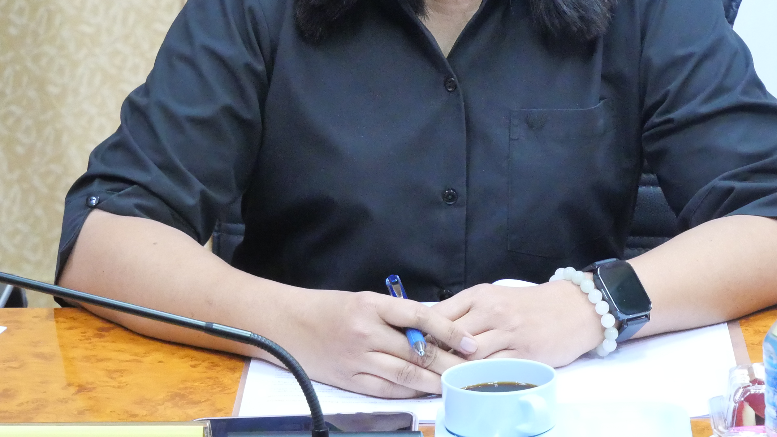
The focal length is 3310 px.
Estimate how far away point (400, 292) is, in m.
2.445
